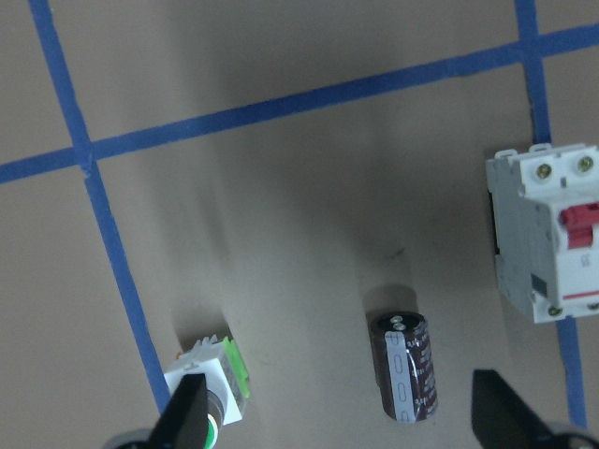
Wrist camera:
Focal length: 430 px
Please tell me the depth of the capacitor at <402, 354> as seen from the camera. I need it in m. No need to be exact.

0.22m

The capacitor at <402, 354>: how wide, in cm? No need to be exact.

3cm

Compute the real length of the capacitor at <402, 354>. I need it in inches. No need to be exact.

2in

